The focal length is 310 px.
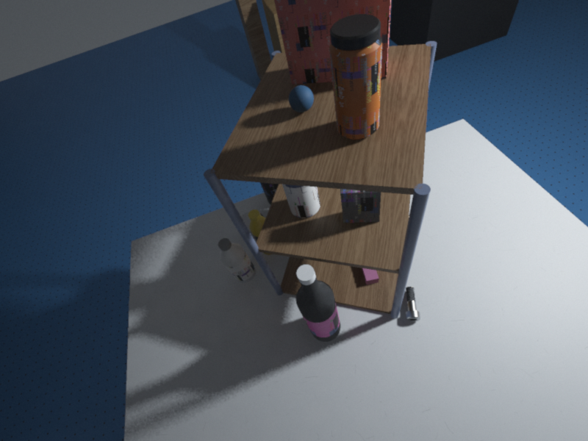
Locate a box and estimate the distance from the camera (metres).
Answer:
[360, 206], 0.579 metres

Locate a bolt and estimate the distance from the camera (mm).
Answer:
(411, 306), 715 mm

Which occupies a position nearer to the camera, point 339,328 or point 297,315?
point 339,328

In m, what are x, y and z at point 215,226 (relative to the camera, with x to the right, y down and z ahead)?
(-0.257, 0.018, 1.005)

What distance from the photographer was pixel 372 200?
561mm

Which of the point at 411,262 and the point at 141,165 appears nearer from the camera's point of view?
the point at 411,262

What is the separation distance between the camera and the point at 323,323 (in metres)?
0.617

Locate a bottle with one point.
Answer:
(317, 305)

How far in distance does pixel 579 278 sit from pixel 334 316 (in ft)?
1.910

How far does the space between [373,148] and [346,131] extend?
0.044 metres

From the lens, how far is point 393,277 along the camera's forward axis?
777mm

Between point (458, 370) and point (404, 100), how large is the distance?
0.561 meters

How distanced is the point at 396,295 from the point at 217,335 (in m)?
0.465

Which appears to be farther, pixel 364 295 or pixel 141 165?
pixel 141 165

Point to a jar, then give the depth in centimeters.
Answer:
(356,74), 35.2 centimeters

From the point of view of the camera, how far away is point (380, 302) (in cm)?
74.7

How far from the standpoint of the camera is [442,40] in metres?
2.330

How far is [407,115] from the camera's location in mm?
445

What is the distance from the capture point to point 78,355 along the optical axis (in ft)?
5.179

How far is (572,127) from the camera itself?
5.936ft

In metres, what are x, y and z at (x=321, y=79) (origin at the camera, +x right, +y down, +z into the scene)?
(0.048, -0.245, 0.531)
